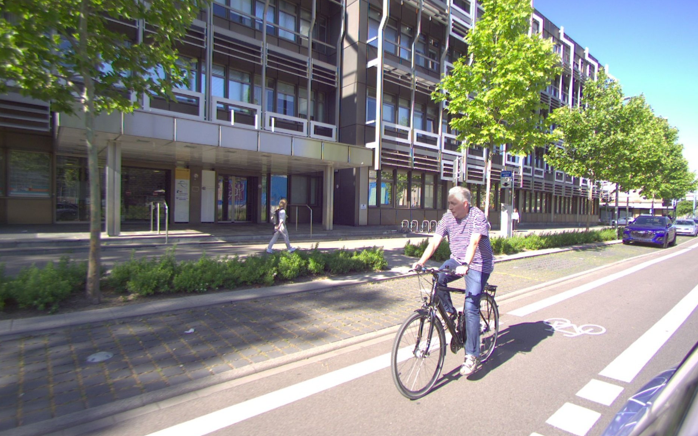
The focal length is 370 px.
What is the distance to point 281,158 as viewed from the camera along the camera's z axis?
535 inches

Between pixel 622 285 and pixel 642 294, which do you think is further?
pixel 622 285

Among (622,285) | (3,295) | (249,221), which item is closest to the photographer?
(3,295)

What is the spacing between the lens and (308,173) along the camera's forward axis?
1978 cm

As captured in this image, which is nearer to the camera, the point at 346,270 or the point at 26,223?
the point at 346,270

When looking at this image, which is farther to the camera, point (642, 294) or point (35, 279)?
point (642, 294)

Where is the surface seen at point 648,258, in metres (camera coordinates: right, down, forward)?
(10.94, 1.42, 13.68)

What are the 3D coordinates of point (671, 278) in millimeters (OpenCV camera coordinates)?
(7927, 1441, 9225)

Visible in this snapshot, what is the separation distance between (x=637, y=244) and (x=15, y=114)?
2726 centimetres

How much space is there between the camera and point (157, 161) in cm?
1558

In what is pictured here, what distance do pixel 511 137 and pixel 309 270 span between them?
8324mm

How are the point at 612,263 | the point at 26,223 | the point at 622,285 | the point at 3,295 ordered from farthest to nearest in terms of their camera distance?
the point at 26,223 > the point at 612,263 > the point at 622,285 > the point at 3,295

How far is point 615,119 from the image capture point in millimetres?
19685

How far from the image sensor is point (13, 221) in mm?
12608

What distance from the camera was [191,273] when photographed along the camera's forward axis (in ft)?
19.9

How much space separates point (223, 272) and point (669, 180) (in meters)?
41.5

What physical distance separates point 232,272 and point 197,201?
11085mm

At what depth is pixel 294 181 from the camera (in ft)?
66.4

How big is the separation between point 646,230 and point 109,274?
2398 cm

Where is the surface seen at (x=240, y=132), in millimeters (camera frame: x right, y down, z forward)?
(-3332, -2539, 11291)

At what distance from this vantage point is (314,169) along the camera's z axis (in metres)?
17.0

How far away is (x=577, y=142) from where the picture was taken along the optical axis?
1992cm

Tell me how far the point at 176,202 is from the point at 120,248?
651 cm
